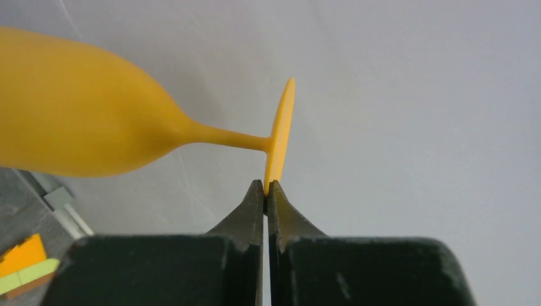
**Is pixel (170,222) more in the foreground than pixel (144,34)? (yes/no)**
no

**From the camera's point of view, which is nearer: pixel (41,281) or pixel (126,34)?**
pixel (126,34)

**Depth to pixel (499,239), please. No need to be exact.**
~0.24 m

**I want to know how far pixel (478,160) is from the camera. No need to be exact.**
~0.22 m

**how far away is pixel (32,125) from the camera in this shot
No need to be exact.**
~0.13 m

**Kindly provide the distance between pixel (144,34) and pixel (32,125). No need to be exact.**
~0.19 m

